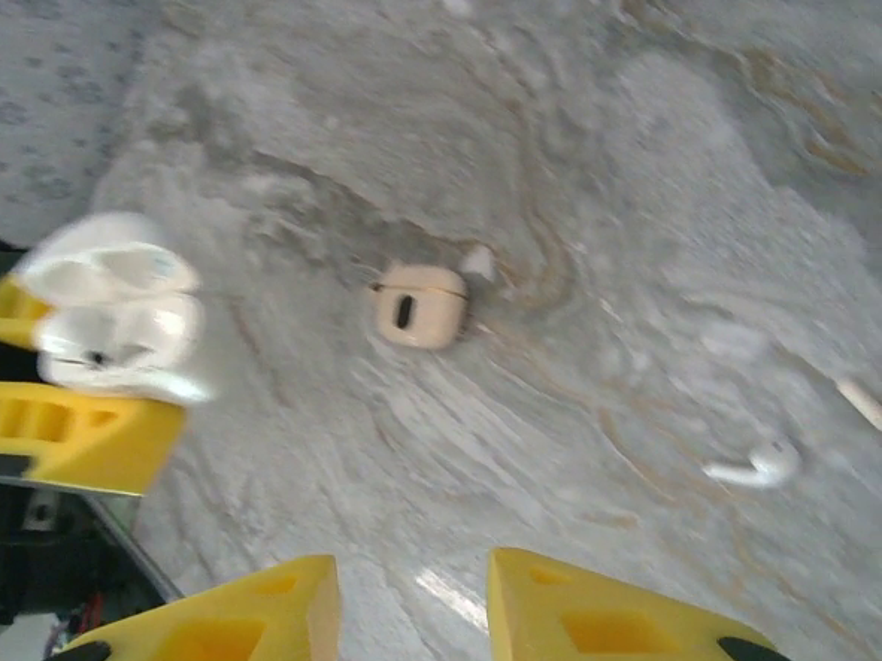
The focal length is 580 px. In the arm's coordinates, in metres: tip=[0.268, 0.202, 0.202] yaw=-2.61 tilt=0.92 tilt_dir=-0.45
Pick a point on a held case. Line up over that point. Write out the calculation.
Held case: at (114, 321)
Going straight down, the gripper lands at: (683, 542)
Gap right in the picture: about -0.079 m
Gap up in the picture: about 0.058 m
Picture right, in the arm's axes = (cos(yaw), sin(yaw)) = (cos(-2.61), sin(-2.61)) = (-0.862, -0.507)
Picture up, in the arm's axes = (-sin(yaw), cos(yaw)) = (0.507, -0.862)
Move = gap right * picture right + gap up * picture up = -0.079 * (-0.862, -0.507) + 0.058 * (0.507, -0.862) = (0.098, -0.010) m
Goal = tip + move = (0.268, 0.202) + (0.098, -0.010) = (0.366, 0.192) m
Distance to move = sqrt(0.098^2 + (-0.010)^2) = 0.099 m
Lined up before moving (within 0.02 m)? 0.099 >= 0.02, so no
